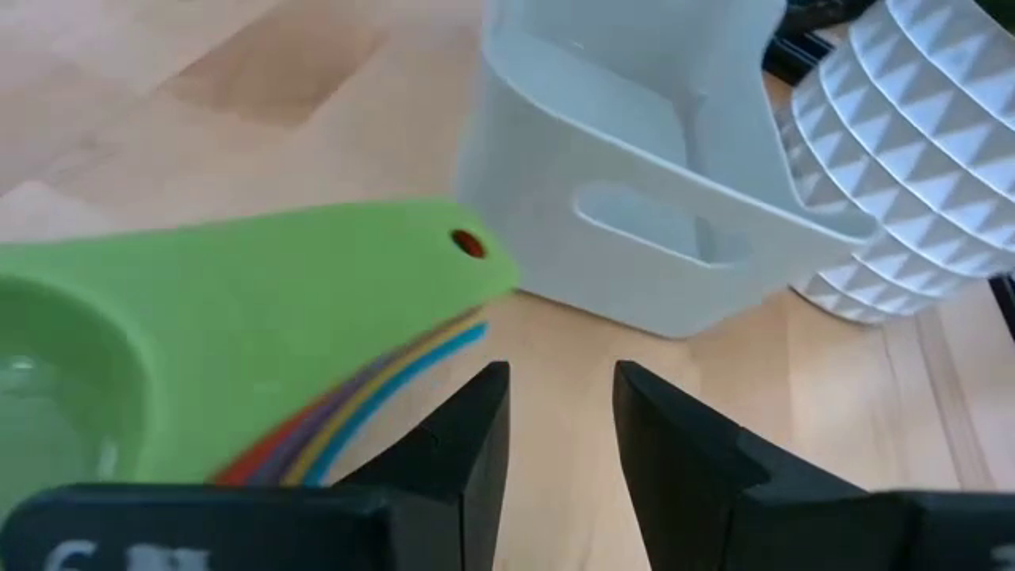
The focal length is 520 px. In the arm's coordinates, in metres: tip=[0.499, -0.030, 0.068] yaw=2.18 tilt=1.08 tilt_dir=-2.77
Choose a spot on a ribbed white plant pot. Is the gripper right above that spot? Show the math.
Ribbed white plant pot: pixel (904, 159)
Going straight down, the gripper lands at: (463, 476)
Gap right in the picture: about 0.149 m
Gap up in the picture: about 0.118 m
Picture right, in the arm's axes = (cos(yaw), sin(yaw)) = (cos(2.18), sin(2.18)) = (-0.572, 0.820)
Picture up, in the arm's axes = (-sin(yaw), cos(yaw)) = (-0.820, -0.572)
Move = gap right * picture right + gap up * picture up = 0.149 * (-0.572, 0.820) + 0.118 * (-0.820, -0.572) = (-0.182, 0.055) m
Goal = tip + move = (0.499, -0.030) + (-0.182, 0.055) = (0.317, 0.025) m
Length of the move = sqrt((-0.182)^2 + 0.055^2) = 0.190 m
Lined up (within 0.02 m)? 0.190 >= 0.02, so no
